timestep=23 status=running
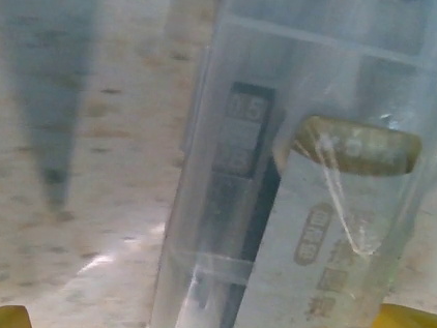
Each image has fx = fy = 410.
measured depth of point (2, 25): 8 cm.
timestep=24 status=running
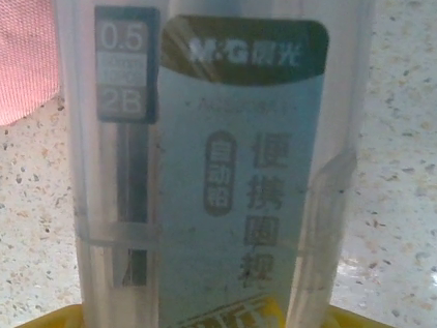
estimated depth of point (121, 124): 6 cm.
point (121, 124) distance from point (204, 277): 3 cm.
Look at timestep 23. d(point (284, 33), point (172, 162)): 3 cm.
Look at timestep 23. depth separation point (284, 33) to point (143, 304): 3 cm.
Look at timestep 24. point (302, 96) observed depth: 6 cm.
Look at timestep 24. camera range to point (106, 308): 7 cm.
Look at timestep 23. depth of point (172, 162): 9 cm.
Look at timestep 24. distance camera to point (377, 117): 15 cm.
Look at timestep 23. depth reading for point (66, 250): 9 cm.
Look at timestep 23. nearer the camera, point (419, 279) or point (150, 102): Point (150, 102).
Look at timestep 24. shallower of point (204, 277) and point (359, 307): Point (204, 277).
